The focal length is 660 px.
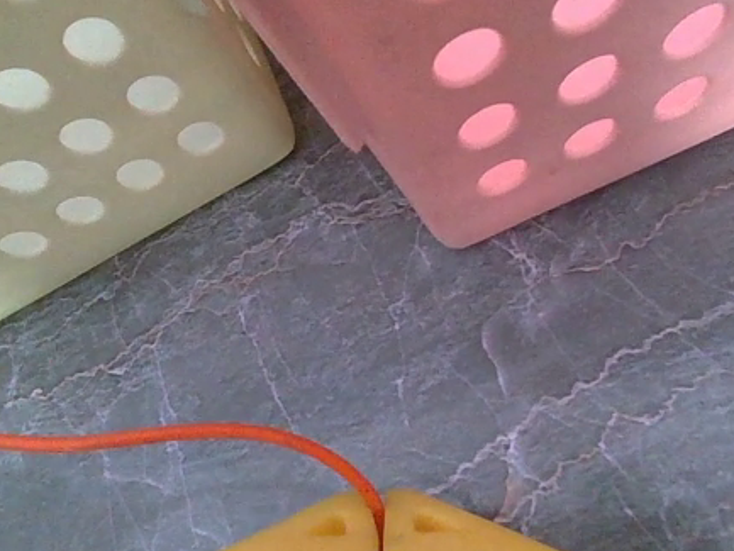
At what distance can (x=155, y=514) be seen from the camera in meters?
0.13

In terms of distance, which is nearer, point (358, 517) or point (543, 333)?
point (358, 517)

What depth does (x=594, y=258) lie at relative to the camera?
0.389 feet

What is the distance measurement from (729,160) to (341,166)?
0.249 ft

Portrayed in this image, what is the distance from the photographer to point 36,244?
13.9 cm

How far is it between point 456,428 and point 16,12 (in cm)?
9.3

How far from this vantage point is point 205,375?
13.7cm

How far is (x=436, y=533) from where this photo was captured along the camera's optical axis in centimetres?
7.7

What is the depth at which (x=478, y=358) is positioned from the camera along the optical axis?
0.12m

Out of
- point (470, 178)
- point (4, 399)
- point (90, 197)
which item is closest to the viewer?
point (470, 178)

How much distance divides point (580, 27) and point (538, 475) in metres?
0.07

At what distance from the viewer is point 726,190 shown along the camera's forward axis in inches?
4.52

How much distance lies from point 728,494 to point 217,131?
10.9 centimetres

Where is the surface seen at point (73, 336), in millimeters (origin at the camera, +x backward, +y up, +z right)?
(-153, -14, -67)

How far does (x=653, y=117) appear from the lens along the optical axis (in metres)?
0.10

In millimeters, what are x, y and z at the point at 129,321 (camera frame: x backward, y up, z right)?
(-149, -10, -53)

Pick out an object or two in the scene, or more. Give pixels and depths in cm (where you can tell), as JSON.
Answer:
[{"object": "orange cable", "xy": [88, 443]}, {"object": "pink basket", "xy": [561, 41], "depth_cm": 7.7}]

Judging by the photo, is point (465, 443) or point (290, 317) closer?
point (465, 443)
